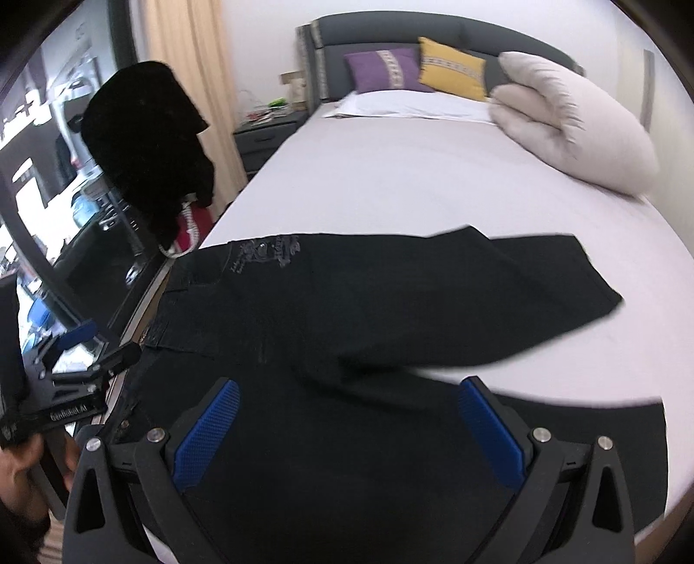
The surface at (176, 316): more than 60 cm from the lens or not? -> no
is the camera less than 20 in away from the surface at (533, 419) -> yes
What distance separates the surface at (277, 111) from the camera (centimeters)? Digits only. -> 218.0
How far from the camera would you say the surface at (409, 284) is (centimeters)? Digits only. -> 31.8
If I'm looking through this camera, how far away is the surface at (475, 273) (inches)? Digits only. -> 12.6
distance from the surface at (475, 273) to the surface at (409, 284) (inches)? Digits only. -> 3.7
